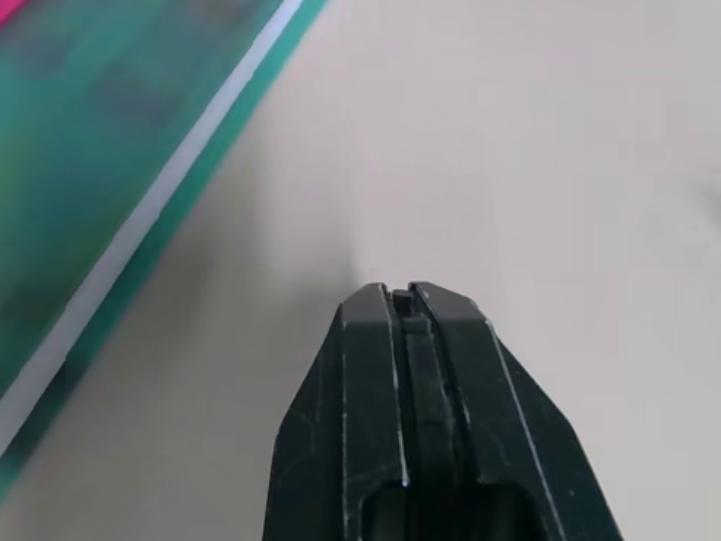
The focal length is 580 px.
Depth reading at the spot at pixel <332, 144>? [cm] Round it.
14
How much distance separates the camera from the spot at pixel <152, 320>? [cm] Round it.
11
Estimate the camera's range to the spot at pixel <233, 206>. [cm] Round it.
12
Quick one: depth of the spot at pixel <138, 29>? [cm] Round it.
14
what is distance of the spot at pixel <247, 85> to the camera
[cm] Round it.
14
